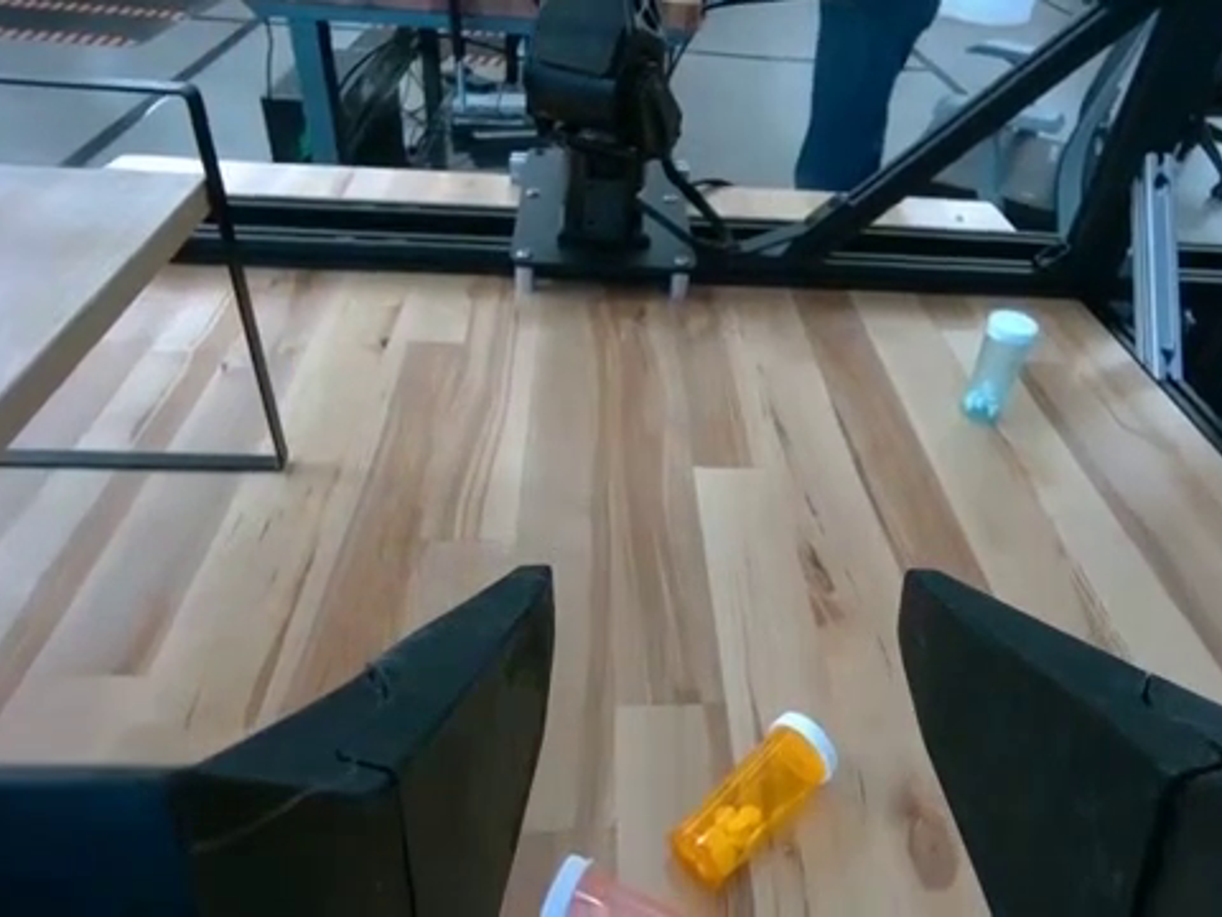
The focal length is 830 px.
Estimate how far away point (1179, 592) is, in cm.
39.4
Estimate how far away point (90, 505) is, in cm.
38.1
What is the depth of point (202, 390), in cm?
45.4
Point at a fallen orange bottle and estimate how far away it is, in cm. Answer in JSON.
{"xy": [744, 796], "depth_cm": 28.5}
